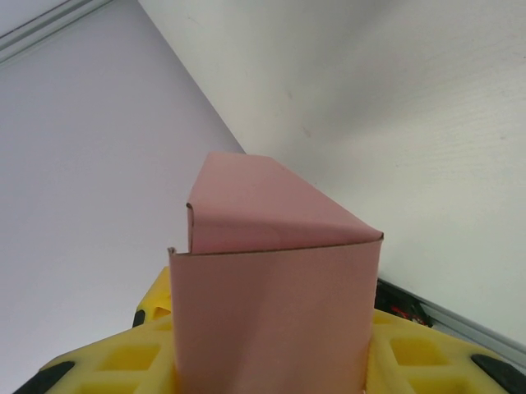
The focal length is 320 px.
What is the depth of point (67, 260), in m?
0.647
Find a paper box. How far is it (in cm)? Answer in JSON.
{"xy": [274, 281], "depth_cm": 6.1}
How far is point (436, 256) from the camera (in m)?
0.323
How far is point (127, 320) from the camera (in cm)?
68.9
